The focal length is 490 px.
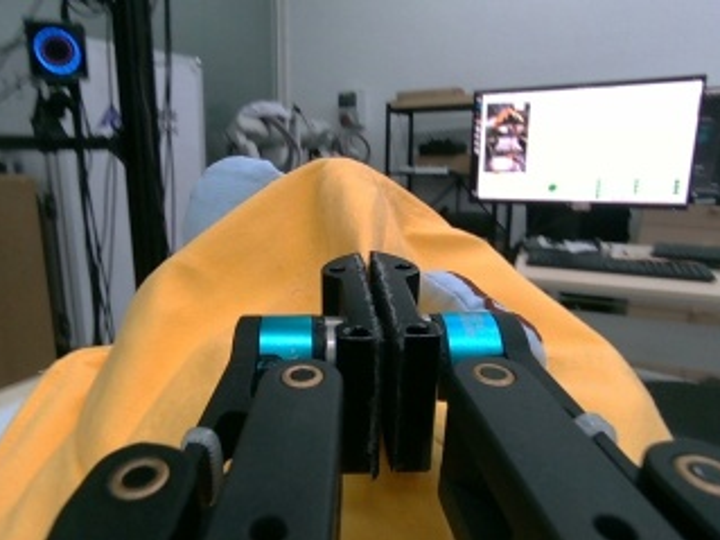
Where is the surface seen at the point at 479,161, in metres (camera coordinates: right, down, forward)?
(0.396, -0.364, 1.688)

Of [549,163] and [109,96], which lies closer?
[549,163]

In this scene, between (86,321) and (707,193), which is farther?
(86,321)

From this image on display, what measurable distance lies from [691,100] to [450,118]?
6.383 ft

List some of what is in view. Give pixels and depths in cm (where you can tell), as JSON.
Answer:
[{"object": "lit monitor", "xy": [587, 141], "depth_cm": 155.1}, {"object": "black frame post", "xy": [134, 125], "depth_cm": 132.9}, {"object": "yellow hat", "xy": [211, 340]}]

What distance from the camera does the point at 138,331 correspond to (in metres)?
0.17

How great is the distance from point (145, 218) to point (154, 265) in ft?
0.48

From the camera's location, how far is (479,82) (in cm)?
309.2

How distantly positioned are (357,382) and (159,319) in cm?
11.0

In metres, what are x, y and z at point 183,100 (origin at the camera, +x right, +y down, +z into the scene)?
(-0.792, -0.762, 2.138)

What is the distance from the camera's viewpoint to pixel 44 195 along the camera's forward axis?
182.7 cm

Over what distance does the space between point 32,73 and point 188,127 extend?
1.13 m

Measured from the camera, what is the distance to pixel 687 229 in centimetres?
214.2

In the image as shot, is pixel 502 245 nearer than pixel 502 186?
No

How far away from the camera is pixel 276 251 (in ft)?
0.61

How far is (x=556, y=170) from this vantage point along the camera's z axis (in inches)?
63.11

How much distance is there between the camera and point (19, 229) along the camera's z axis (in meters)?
1.73

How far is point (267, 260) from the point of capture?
0.19 meters
